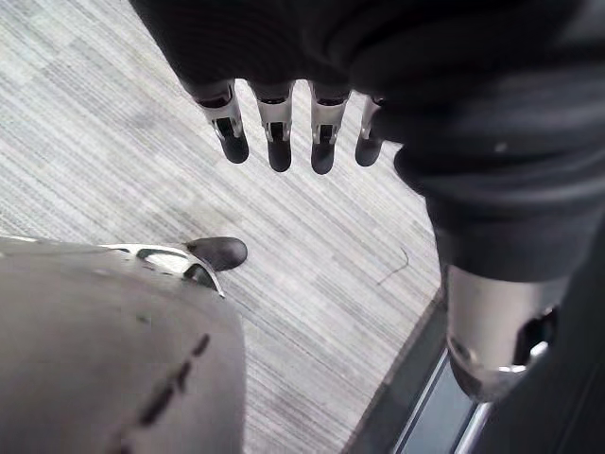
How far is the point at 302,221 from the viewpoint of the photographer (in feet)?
1.990

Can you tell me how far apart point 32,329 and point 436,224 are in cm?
12.9

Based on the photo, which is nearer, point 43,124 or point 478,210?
point 478,210

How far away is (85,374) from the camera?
3.52 inches

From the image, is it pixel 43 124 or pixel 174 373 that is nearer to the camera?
pixel 174 373

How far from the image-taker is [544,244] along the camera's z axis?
0.204ft

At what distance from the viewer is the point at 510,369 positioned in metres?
0.084

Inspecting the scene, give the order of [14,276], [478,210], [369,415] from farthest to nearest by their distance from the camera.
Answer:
[369,415], [14,276], [478,210]

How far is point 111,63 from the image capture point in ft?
1.771

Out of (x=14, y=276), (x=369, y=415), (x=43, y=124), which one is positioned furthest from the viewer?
(x=369, y=415)

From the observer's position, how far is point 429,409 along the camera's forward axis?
53.2cm

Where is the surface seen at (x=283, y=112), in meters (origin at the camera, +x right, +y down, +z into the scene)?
(-0.014, -0.060, 0.140)

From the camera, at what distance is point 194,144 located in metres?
0.565

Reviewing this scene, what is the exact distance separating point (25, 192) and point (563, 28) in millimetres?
701

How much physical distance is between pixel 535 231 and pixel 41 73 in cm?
75.9

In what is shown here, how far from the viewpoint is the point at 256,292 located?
574 mm

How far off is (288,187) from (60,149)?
0.413 meters

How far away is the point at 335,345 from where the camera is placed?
0.605 metres

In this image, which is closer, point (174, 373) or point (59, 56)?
point (174, 373)

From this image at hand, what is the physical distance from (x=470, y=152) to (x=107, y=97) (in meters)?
0.674

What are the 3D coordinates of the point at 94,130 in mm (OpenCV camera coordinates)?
(-397, -191, 526)

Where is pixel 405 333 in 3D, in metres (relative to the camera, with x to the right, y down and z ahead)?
(0.209, 0.219, 0.644)

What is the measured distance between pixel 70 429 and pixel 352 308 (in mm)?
578
